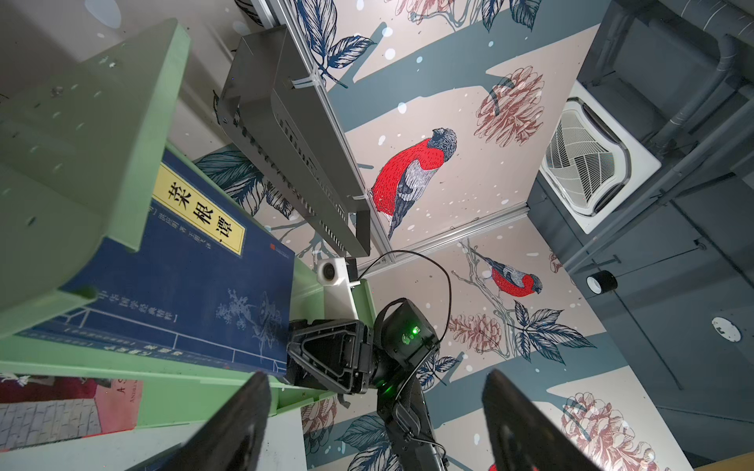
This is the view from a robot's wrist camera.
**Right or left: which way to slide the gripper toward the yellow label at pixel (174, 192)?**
left

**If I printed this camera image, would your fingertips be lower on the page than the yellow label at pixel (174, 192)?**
yes

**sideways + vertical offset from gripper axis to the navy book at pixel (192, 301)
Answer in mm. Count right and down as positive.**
[-136, 45]

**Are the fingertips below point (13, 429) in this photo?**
no

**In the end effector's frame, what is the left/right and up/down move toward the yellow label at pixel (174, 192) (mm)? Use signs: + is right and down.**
[-154, -21]

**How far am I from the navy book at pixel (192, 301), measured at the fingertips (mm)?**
169

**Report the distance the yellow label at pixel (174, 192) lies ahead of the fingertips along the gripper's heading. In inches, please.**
5.2

